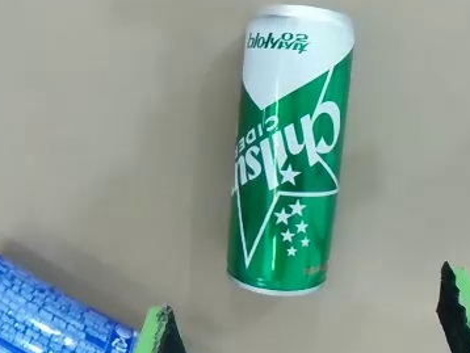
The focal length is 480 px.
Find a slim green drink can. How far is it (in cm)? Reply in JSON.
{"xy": [298, 46], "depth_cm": 20.4}
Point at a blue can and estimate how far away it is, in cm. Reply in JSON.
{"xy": [45, 335], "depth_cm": 20.1}
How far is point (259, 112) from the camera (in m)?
0.212
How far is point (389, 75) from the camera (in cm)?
26.7
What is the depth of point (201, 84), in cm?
24.6
